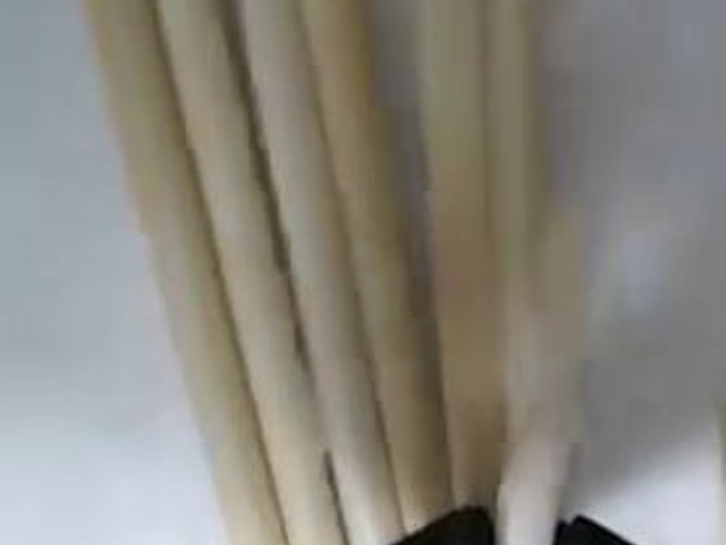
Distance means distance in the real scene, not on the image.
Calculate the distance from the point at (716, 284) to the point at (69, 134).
7.3 cm
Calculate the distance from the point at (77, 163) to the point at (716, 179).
7.0 cm
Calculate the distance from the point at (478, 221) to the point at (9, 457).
6.2 cm
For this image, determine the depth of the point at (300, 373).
14.2 cm
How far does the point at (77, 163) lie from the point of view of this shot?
13.4 cm
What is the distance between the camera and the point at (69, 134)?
13.3 cm
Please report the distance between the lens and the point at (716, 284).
13.5 cm
